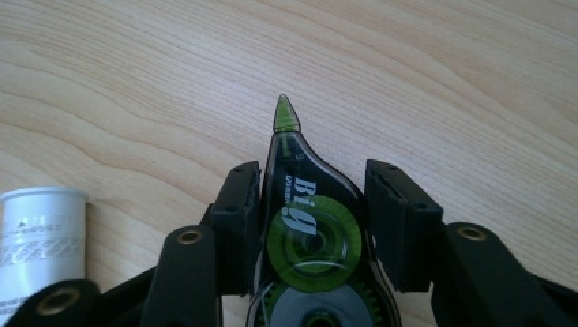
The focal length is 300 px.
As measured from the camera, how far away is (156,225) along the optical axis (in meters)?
0.125

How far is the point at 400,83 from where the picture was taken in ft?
0.483

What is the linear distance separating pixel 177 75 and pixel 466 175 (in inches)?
5.75

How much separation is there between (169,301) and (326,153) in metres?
0.098

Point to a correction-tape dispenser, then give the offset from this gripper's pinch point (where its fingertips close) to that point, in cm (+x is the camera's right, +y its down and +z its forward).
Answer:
(307, 205), offset (-0.4, 0.3, -2.9)

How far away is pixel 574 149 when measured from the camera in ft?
0.442

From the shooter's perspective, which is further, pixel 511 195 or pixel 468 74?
pixel 468 74

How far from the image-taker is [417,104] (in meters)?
0.143

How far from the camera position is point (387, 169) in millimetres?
93

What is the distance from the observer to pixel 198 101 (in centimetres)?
14.5

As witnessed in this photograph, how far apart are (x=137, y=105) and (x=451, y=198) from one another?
153 mm

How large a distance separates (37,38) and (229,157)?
0.129 m

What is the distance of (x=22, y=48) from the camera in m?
0.157

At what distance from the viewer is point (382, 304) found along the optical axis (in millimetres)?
78

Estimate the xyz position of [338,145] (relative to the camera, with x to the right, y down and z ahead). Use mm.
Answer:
(23, -9, 137)

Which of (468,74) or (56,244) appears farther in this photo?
(468,74)

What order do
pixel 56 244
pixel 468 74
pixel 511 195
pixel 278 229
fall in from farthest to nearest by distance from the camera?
pixel 468 74
pixel 511 195
pixel 56 244
pixel 278 229

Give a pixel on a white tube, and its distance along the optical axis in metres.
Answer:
[37, 232], 0.101 metres

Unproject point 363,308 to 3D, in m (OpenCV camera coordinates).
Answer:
(0.020, 0.038, 0.077)
